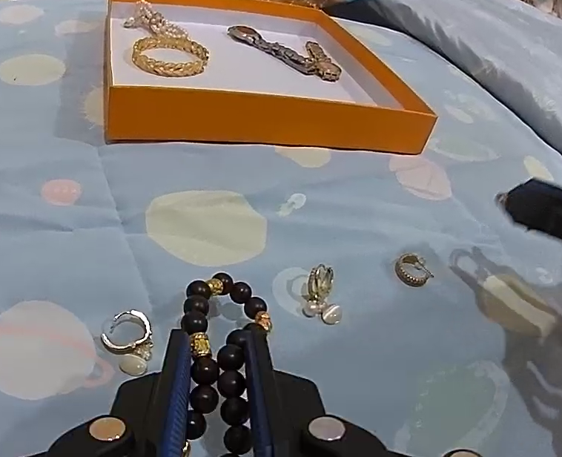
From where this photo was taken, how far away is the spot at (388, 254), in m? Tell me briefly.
Close to 0.221 m.

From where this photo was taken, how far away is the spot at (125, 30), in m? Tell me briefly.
Close to 0.339 m.

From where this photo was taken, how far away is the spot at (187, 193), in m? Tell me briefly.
Close to 0.215 m.

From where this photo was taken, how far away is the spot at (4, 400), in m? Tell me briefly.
Close to 0.120 m.

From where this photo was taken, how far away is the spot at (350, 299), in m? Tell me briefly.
Close to 0.195 m.

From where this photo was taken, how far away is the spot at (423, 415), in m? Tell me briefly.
Close to 0.161 m.

